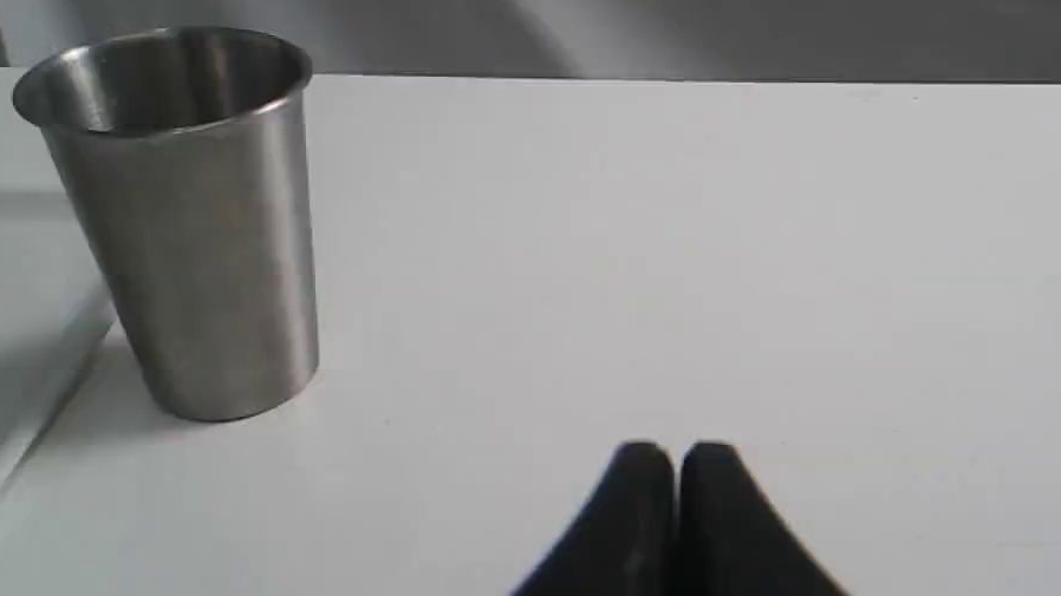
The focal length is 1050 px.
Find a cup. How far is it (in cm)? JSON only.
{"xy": [187, 227], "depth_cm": 34.2}
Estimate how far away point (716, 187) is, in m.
0.579
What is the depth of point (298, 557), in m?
0.339
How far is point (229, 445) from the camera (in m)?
0.379
